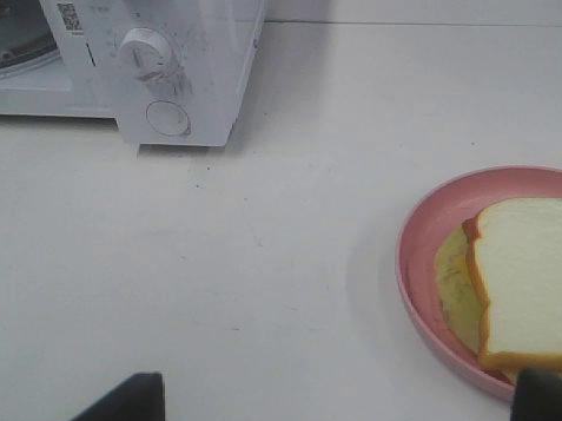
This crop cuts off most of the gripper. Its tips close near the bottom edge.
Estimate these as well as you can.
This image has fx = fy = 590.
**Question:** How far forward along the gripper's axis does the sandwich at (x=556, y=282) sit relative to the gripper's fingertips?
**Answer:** 9.5 inches

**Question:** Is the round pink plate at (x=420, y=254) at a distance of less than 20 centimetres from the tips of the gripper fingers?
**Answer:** no

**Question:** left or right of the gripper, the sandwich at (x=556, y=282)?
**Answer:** right

